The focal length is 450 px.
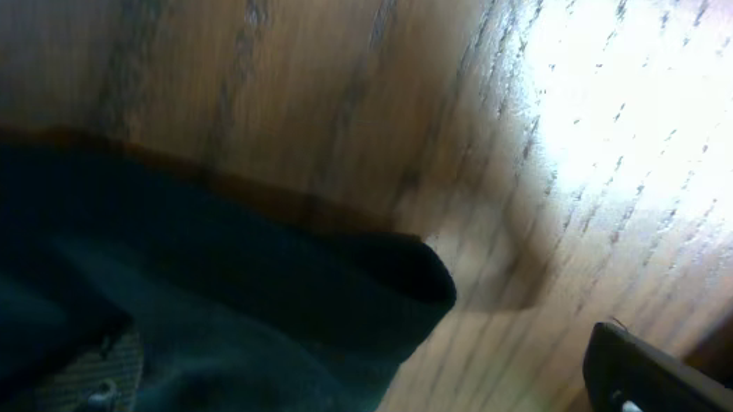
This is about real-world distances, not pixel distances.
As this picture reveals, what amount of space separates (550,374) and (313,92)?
0.331ft

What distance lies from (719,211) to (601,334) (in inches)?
1.52

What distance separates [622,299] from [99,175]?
0.376 feet

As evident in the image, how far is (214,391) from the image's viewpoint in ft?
0.34

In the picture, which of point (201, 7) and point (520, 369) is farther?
point (520, 369)

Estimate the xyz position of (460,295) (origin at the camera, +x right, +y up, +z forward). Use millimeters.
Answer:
(21, -20, 103)

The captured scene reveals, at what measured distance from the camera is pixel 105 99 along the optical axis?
0.227 feet

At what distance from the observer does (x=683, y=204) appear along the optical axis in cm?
9.5

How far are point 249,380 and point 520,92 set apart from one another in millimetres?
82

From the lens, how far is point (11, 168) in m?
0.07

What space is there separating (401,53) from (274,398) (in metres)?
0.08

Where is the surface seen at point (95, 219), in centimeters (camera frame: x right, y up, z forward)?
(-4.5, -0.2, 7.5)

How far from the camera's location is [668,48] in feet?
0.24

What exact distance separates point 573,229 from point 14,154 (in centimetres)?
10.3

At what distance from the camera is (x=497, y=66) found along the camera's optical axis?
0.07 m

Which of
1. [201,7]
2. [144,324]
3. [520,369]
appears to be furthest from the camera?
[520,369]

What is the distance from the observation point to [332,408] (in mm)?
108

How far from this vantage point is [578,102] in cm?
7.9

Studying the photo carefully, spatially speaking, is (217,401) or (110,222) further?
(217,401)

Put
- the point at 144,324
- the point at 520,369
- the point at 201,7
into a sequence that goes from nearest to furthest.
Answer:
the point at 201,7 < the point at 144,324 < the point at 520,369

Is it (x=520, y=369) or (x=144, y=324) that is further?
(x=520, y=369)

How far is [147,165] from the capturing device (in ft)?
0.25

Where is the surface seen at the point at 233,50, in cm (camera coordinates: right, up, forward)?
(-2.0, 2.3, 6.7)
